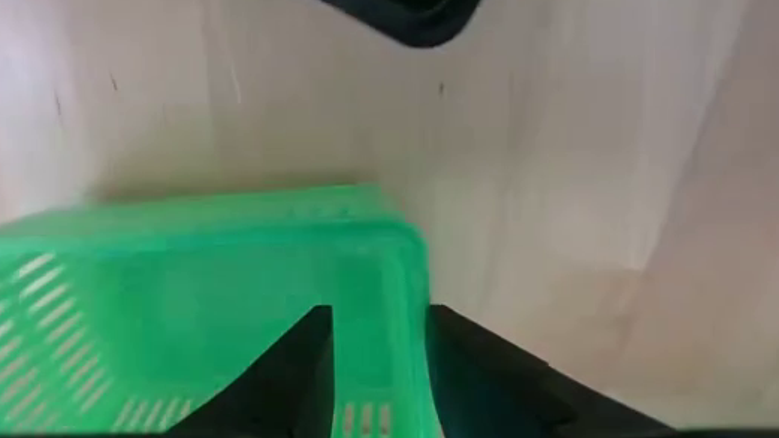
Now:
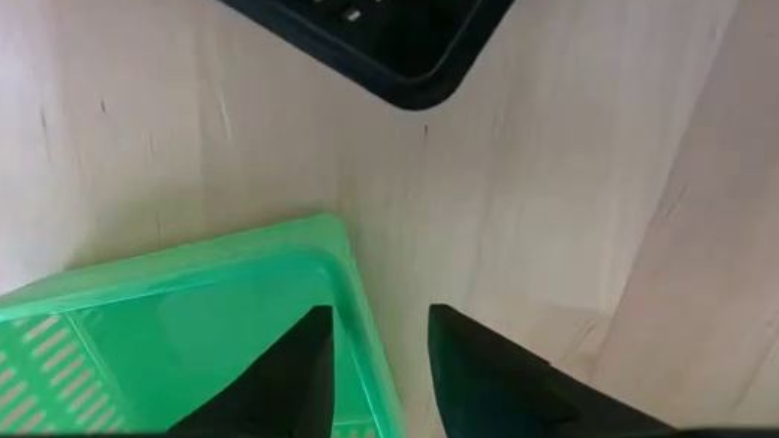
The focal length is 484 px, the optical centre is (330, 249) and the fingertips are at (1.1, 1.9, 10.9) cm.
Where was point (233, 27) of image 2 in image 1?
out of view
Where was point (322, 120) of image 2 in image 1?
[332, 74]
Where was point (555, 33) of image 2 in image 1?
out of view
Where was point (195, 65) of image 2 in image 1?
[199, 20]
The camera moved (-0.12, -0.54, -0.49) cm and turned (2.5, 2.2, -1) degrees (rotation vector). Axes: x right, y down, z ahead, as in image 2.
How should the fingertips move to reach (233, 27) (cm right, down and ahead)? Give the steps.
In image 1: out of view, so can't triangulate
Depth: about 13.9 cm
Right of the camera = (x - centre x) * depth / focal length = (233 - 330) * 13.9 / 484 = -2.8 cm
Down from the camera = (y - centre y) * depth / focal length = (27 - 249) * 13.9 / 484 = -6.4 cm
From the fingertips = (right, down, depth) - fingertips = (-2.8, -6.4, 13.9) - (1.1, 1.9, 10.9) = (-3.9, -8.3, 3.0) cm
Is that point where the fingertips would close? no
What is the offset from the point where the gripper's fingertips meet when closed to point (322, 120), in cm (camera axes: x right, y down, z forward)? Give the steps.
In image 1: (332, 74)
Lens distortion: small
Corrected for the turn = (332, 74) rotated by (-2.5, -2.2, 1) degrees = (316, 97)
Parallax in y = 97 - 120 = -23 px
Pixels from centre = 97 - 249 = -152 px
Depth = (focal length * move down - pixels from centre * move ahead) / parallax = (484 * (-0.54) - (-152) * (-0.49)) / (-23) = (-261.36 - 74.48) / (-23) = -335.84 / (-23) = 14.6 cm
Right of the camera = (x - centre x) * depth / focal length = (322 - 330) * 14.6 / 484 = -0.2 cm
Down from the camera = (y - centre y) * depth / focal length = (120 - 249) * 14.6 / 484 = -3.9 cm
From the fingertips = (right, down, depth) - fingertips = (-0.2, -3.9, 14.6) - (1.1, 1.9, 10.9) = (-1.3, -5.8, 3.7) cm
Is that point where the fingertips would close? no
